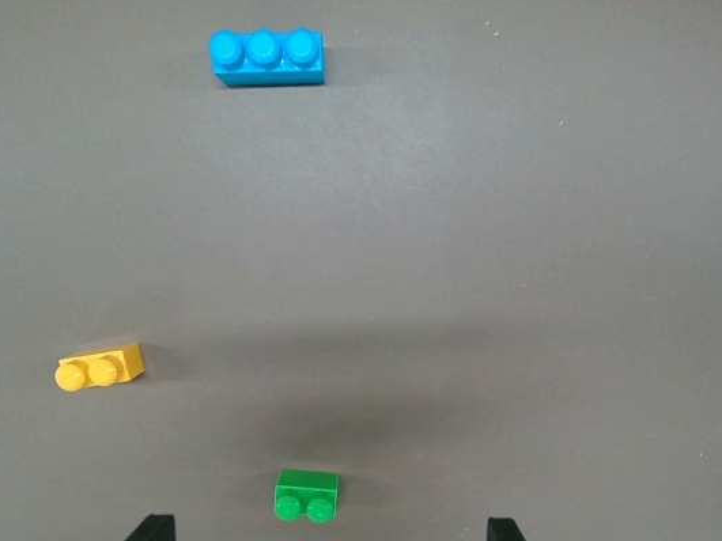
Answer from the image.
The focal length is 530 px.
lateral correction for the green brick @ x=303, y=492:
left: 0.054 m
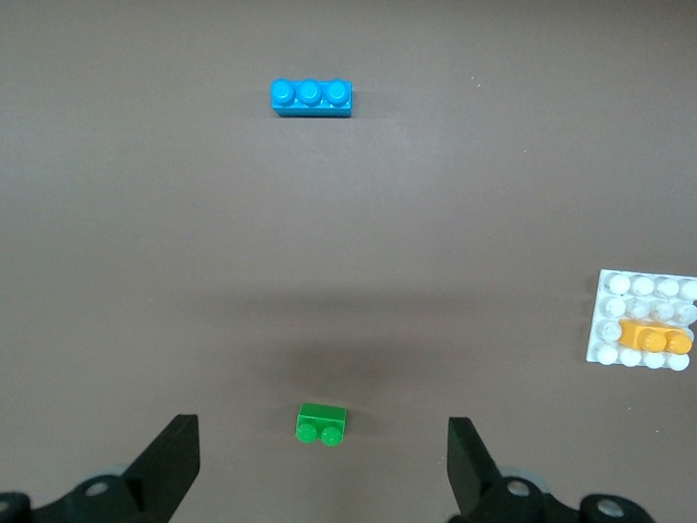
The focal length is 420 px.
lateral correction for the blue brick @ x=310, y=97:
left: 0.038 m
